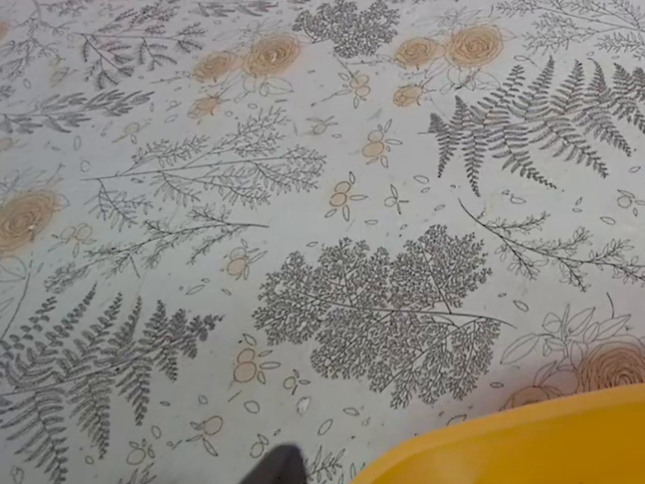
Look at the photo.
**Question:** Report the depth value at the spot at <275, 85>. I need it in mm. Digits only.
**Answer:** 482

**Question:** the camera and the spot at <261, 358> less than 480 mm apart? (yes/no)
**Answer:** yes

**Question:** Depth reading at the spot at <78, 87> in mm? Digits only.
**Answer:** 553

